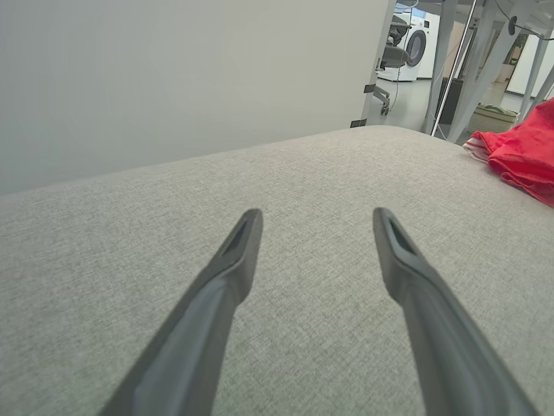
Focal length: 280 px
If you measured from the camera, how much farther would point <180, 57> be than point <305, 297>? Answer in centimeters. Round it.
29

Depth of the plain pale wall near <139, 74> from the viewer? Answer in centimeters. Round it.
43

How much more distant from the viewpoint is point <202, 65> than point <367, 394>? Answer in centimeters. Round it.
35

